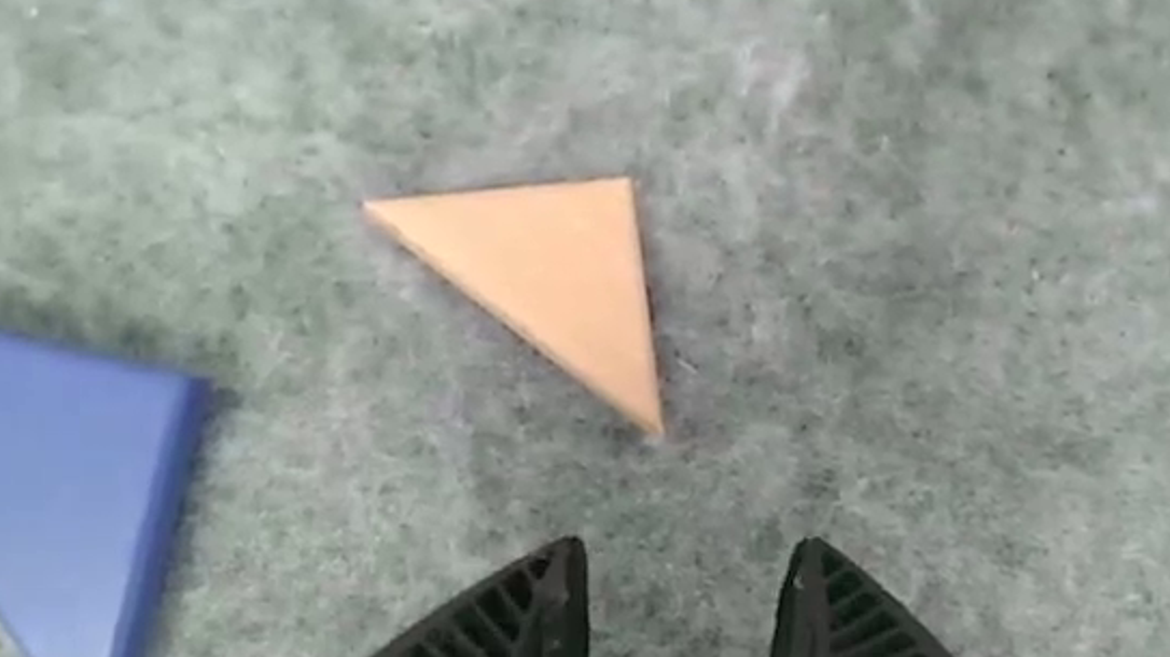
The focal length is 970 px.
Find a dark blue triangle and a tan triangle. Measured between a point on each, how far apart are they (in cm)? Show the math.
Dark blue triangle: at (50, 502), depth ≈ 11.7 cm
Tan triangle: at (544, 276), depth ≈ 12.4 cm
Offset across the image ≈ 6.5 cm
Depth offset = 12.4 - 11.7 = 0.7 cm
Straight-line distance = sqrt(offset across the image^2 + depth offset^2) = sqrt(6.5^2 + 0.7^2) = 6.5 cm
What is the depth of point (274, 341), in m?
0.129
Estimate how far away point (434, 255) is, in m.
0.123
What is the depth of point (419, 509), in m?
0.131
